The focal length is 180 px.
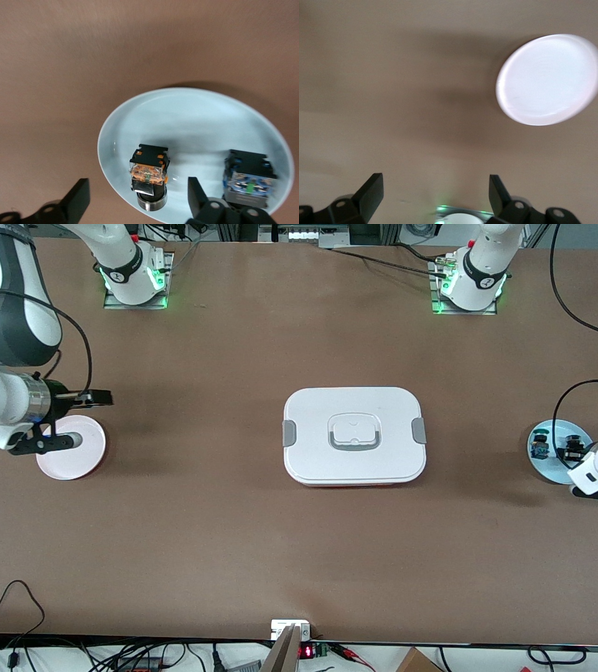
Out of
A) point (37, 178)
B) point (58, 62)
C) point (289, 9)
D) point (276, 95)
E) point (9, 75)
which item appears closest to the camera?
point (289, 9)

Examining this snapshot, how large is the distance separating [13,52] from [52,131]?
0.100 m

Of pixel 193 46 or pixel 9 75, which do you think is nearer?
pixel 193 46

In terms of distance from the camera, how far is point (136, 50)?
0.499ft

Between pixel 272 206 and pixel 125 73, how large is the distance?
18.7cm

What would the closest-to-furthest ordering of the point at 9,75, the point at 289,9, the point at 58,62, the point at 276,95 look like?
the point at 289,9 < the point at 276,95 < the point at 58,62 < the point at 9,75

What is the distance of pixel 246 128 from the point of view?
156 mm

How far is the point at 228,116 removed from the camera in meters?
0.155

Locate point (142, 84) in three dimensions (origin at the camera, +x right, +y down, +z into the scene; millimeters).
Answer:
(-8, -27, 166)

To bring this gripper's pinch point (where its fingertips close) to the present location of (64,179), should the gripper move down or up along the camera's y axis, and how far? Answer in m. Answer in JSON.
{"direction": "down", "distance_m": 0.040}

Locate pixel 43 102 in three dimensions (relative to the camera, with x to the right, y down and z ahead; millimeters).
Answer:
(-126, -14, 210)

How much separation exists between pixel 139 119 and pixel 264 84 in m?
0.113

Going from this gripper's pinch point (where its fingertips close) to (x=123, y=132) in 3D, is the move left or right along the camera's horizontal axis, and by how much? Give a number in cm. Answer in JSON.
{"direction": "left", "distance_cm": 2.0}

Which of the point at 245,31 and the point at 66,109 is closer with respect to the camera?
the point at 245,31

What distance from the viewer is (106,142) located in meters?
0.197

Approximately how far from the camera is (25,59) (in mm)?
188

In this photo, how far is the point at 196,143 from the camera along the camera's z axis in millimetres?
179

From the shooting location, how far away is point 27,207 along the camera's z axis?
0.360 metres

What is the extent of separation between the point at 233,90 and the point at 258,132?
4.3cm

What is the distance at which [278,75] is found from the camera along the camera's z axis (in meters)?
0.133

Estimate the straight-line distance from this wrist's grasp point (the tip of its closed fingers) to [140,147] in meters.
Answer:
0.042

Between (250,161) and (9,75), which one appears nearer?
(250,161)

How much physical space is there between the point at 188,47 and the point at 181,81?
0.092 ft

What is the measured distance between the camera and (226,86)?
0.481 ft

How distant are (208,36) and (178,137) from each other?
0.096 m

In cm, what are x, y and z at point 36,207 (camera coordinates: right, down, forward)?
(-22.1, 18.1, 34.8)

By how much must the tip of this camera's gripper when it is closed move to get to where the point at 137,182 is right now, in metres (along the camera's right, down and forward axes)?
(-0.004, 0.008, 0.022)
